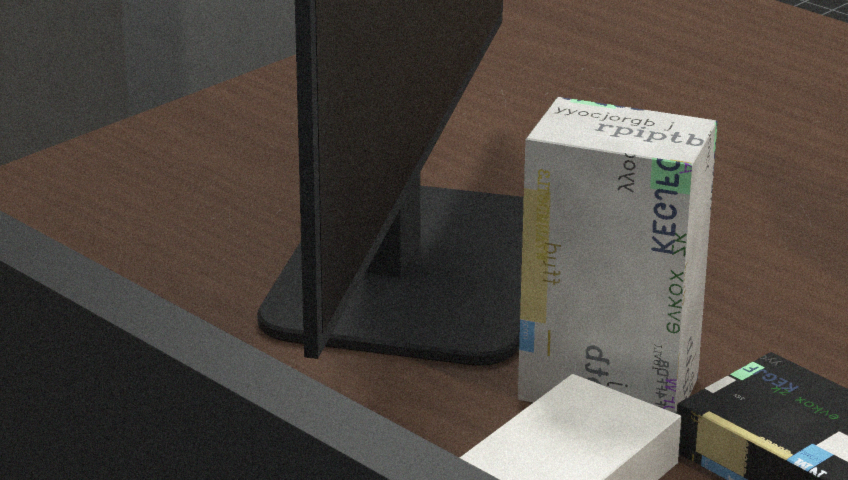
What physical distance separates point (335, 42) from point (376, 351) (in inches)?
10.51

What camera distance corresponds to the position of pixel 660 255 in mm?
1182

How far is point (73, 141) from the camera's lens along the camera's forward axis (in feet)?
5.183

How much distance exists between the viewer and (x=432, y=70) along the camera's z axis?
1349 mm

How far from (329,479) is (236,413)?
0.038m

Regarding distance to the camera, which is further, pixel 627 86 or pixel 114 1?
pixel 114 1

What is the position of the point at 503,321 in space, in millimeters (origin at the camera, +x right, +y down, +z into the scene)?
(50, 52, 1324)

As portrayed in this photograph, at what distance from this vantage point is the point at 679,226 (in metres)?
1.169

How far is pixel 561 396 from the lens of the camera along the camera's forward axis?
3.942ft

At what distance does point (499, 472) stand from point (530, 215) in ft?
0.512

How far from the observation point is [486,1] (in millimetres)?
1504

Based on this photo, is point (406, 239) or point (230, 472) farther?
point (406, 239)

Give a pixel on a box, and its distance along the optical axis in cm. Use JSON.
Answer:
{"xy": [615, 250], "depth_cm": 119.0}

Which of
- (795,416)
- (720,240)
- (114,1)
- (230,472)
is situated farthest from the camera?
(114,1)

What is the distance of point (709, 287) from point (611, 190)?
23.4cm

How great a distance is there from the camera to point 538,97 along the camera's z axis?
165.5 cm

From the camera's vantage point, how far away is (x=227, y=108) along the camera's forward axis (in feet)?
5.361

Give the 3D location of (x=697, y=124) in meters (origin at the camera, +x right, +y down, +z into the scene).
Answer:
(0.156, -0.066, 1.195)
